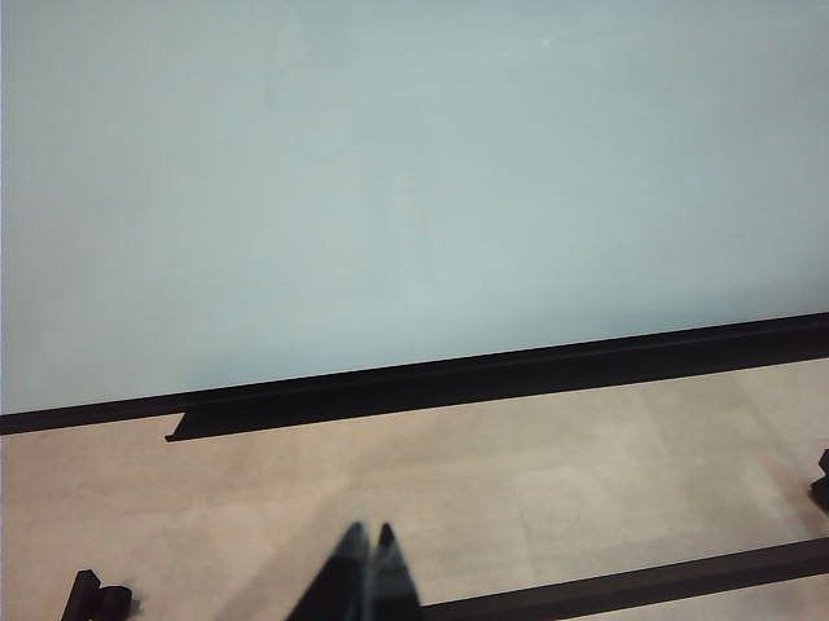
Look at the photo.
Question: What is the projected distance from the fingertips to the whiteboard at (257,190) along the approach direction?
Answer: 28.3 centimetres

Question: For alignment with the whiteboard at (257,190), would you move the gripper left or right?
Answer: Left

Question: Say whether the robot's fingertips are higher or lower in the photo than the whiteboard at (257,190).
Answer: Lower

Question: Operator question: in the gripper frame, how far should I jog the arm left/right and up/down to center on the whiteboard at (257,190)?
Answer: Left: 9.6 centimetres, down: 3.0 centimetres

